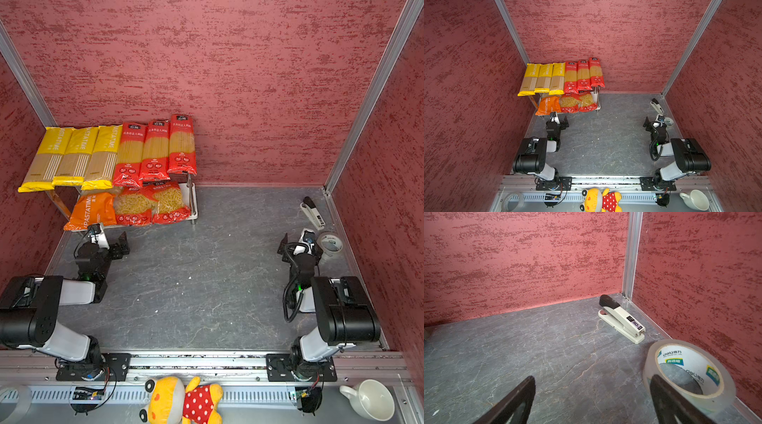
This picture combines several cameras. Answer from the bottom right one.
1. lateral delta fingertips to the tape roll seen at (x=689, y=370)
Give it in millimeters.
176 mm to the right.
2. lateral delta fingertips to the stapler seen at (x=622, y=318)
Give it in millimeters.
79 mm to the right.
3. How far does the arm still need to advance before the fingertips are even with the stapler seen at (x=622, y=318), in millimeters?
188 mm.
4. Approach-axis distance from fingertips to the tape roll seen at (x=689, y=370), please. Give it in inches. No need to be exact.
3 in.
